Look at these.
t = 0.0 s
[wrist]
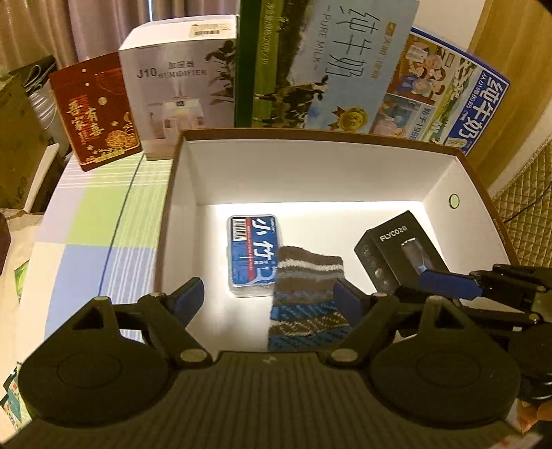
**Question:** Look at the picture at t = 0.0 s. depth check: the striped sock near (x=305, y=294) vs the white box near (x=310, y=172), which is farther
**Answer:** white box

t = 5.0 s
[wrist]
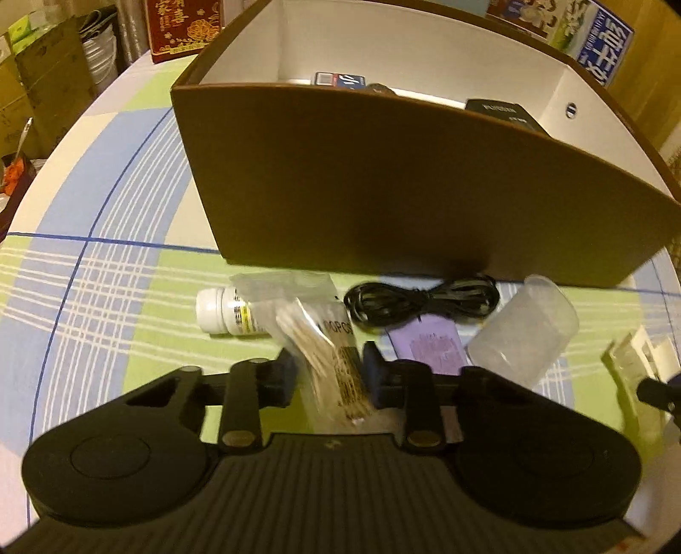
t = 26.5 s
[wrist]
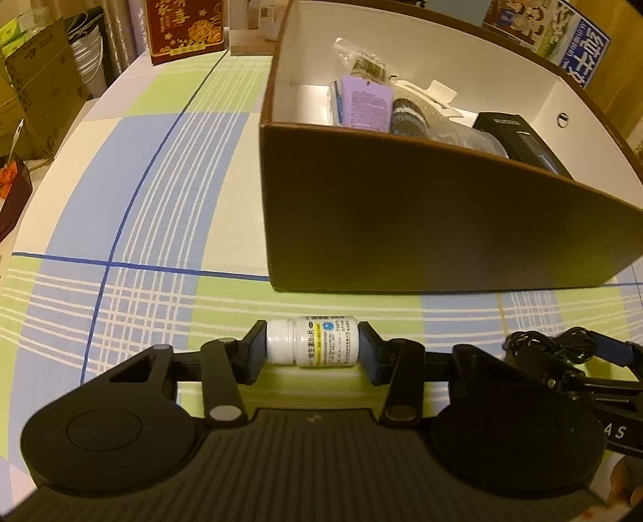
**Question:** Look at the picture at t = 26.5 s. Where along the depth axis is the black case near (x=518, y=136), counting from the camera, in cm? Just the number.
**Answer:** 22.8

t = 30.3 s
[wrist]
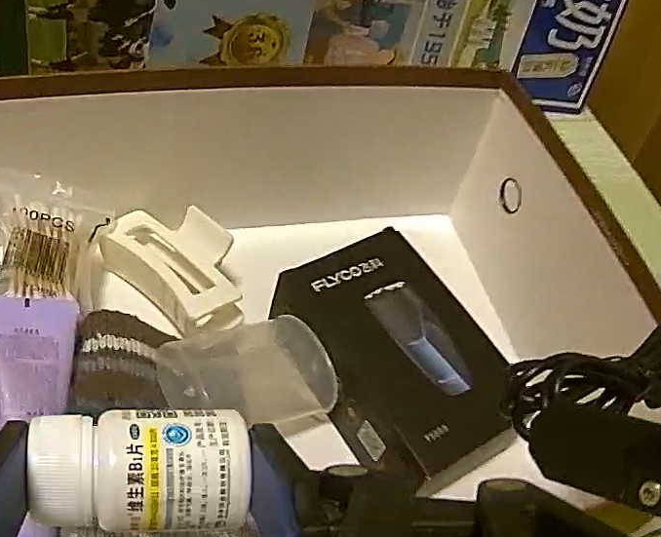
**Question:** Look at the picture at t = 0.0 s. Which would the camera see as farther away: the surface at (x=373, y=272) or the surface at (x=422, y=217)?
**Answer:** surface at (x=422, y=217)

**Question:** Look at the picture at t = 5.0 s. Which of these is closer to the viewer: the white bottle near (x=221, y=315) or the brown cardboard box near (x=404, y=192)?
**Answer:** brown cardboard box

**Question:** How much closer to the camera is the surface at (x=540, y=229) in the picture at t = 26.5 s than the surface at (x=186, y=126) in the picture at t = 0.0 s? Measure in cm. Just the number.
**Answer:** 19.2

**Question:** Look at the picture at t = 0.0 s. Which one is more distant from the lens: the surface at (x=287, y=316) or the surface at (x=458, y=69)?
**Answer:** surface at (x=458, y=69)

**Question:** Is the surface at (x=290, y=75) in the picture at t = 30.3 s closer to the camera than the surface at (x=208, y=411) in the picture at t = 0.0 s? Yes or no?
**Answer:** No.

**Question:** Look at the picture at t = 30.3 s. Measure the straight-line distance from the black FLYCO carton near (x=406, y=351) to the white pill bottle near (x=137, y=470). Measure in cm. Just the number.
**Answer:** 22.4

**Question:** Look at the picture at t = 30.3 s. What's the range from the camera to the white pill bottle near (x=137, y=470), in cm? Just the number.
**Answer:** 13.4

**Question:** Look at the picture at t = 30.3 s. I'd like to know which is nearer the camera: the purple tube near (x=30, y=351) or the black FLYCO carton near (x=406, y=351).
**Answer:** purple tube

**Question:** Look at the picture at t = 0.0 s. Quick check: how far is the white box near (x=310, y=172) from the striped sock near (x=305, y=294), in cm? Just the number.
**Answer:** 13.2

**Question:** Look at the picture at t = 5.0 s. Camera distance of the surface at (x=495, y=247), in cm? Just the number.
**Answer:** 16.4

